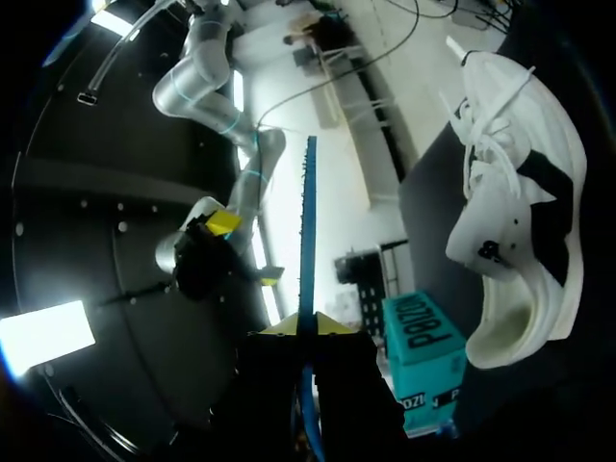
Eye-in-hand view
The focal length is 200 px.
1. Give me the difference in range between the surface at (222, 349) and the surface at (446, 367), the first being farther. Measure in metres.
2.40
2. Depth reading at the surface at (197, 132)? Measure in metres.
3.04
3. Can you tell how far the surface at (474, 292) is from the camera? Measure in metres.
0.27
